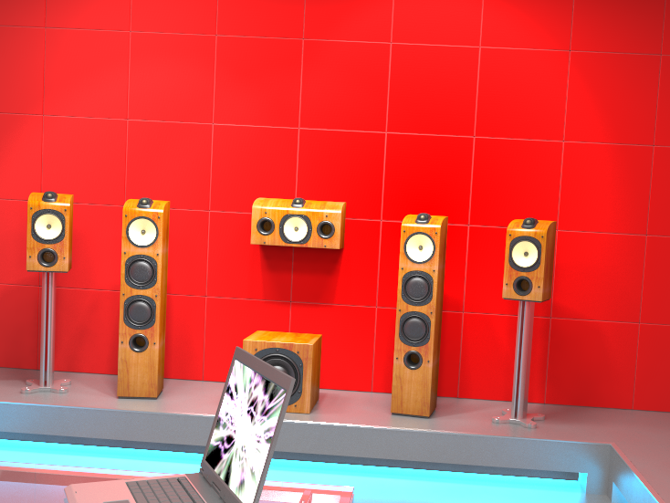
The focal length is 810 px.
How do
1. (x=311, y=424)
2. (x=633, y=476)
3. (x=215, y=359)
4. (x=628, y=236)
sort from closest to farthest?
(x=633, y=476) → (x=311, y=424) → (x=628, y=236) → (x=215, y=359)

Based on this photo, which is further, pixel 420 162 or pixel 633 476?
pixel 420 162

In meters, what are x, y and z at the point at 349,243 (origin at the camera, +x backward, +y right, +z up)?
(-4.67, 0.08, 0.05)

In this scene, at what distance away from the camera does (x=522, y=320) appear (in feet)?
13.5

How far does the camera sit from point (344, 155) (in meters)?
4.65

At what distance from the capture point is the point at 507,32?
14.8ft

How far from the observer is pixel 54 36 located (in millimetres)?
4818

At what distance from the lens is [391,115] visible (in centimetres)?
461

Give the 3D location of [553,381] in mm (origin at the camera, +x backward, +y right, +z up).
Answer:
(-4558, 1253, -743)

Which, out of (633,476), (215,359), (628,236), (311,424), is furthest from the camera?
(215,359)

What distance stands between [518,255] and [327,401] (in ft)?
4.29

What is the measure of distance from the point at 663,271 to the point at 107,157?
325 centimetres

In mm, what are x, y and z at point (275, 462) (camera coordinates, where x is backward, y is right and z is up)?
(-4094, -303, -1070)

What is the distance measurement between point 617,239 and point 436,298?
1.19 meters

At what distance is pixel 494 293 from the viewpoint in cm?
458

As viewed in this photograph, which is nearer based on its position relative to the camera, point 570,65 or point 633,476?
point 633,476

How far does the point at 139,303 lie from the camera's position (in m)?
4.24

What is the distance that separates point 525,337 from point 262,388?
9.12ft

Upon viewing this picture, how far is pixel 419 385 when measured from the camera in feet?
13.5

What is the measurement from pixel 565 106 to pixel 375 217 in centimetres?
123

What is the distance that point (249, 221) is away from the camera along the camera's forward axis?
4.73m

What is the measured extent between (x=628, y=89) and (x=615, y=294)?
115 cm
